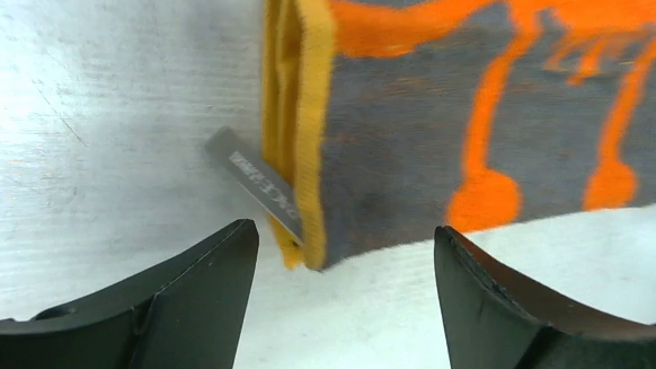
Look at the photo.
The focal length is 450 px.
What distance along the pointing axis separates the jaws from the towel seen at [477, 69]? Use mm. Around 59 millimetres forward.
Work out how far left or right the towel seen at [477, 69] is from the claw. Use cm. Around 4.9 centimetres to the right.
